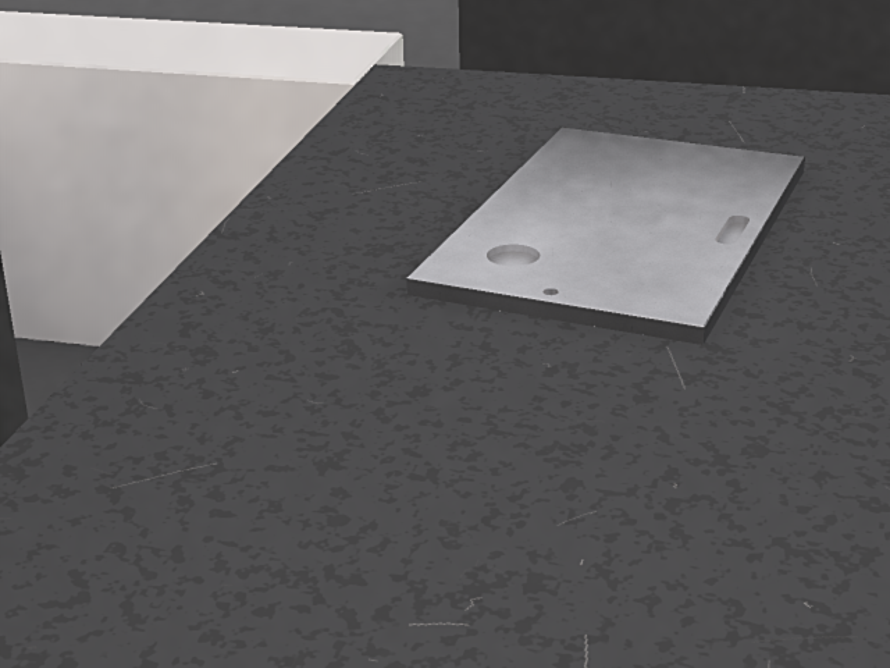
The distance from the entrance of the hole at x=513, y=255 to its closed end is 0.4cm.
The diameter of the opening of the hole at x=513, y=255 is 2.5cm.
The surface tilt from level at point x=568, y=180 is 0 degrees.
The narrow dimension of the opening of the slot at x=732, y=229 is 1.0cm.
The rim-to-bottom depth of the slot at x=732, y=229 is 0.4cm.
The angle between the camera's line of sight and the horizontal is 27 degrees.
